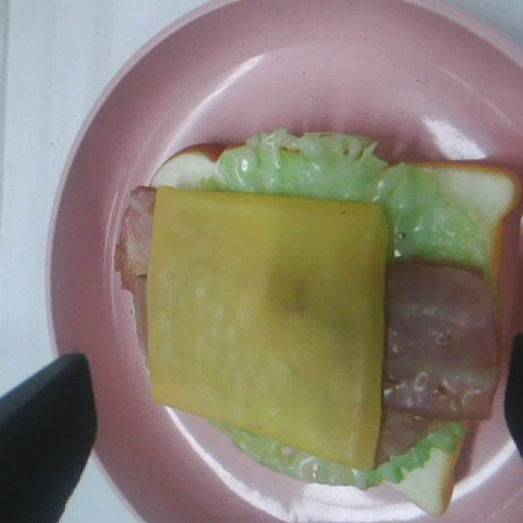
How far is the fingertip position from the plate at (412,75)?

about 10.6 cm

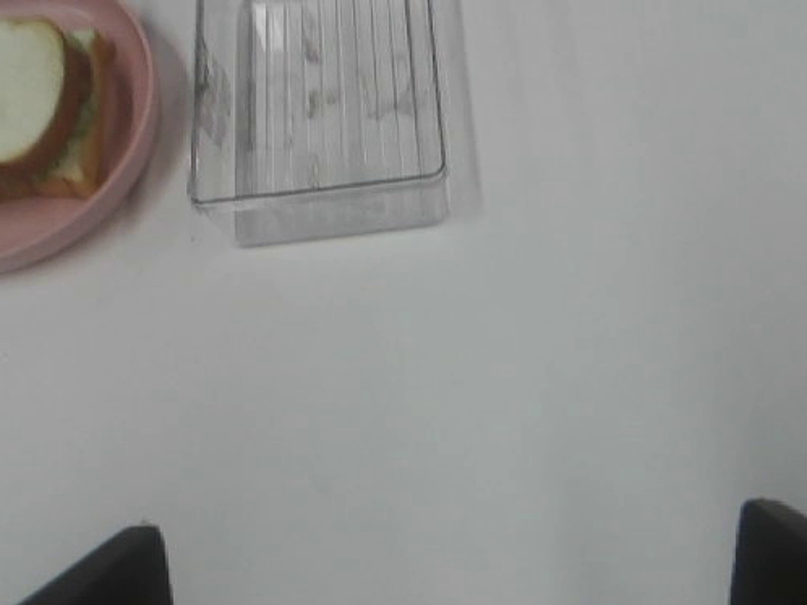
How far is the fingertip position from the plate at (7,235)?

about 43.4 cm

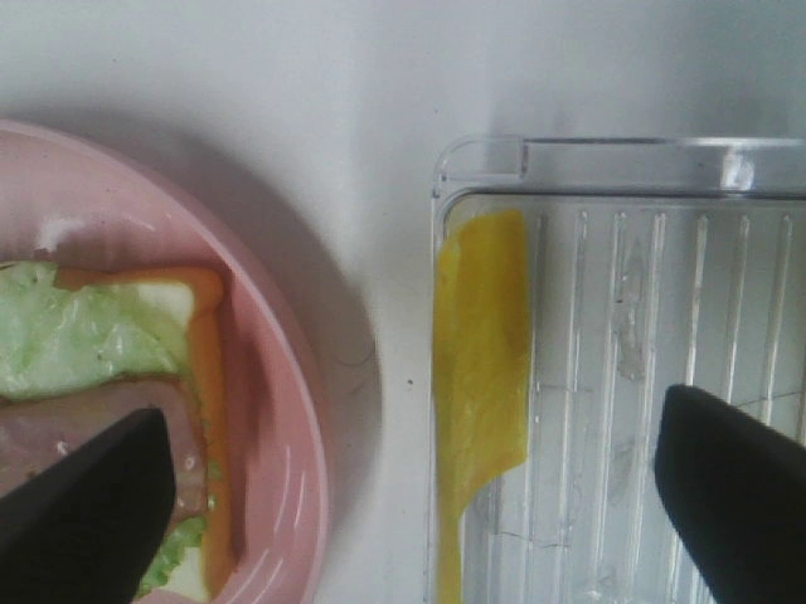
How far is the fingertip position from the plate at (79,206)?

about 14.5 cm

